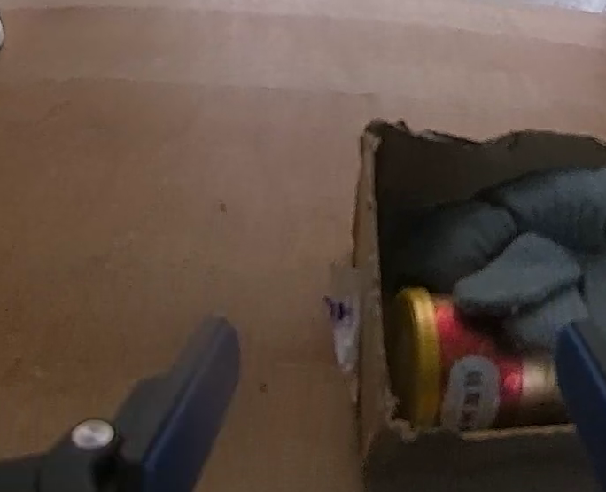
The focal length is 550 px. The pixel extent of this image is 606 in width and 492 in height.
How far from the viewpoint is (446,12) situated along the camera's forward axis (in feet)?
1.320

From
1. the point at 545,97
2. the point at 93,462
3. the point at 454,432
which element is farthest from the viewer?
the point at 545,97

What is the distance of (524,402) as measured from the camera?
154mm

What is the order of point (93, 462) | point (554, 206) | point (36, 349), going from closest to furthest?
point (93, 462), point (554, 206), point (36, 349)

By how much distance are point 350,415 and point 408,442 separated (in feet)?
0.233

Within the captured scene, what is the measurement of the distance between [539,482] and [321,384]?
0.096m

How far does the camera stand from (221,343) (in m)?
0.112

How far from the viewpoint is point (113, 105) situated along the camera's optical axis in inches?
12.30

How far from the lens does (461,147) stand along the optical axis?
0.206 metres

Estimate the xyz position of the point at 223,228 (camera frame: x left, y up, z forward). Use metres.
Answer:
(0.038, 0.008, 0.260)

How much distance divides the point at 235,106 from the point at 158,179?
0.070 meters

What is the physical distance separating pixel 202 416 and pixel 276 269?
5.89 inches

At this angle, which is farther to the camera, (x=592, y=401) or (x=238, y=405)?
(x=238, y=405)

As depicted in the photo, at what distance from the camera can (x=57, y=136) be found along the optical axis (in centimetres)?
29.4

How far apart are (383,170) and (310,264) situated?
5.9 cm

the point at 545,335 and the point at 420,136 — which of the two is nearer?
the point at 545,335

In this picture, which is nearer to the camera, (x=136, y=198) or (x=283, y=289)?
(x=283, y=289)

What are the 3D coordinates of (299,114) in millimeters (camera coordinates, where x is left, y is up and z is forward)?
(3, 76, 313)

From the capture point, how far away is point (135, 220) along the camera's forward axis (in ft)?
0.855

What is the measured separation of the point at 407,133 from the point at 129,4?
0.297m

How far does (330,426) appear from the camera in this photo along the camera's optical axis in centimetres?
20.3

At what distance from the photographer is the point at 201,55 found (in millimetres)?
346

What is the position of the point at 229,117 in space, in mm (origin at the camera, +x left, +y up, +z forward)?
(44, 74, 309)
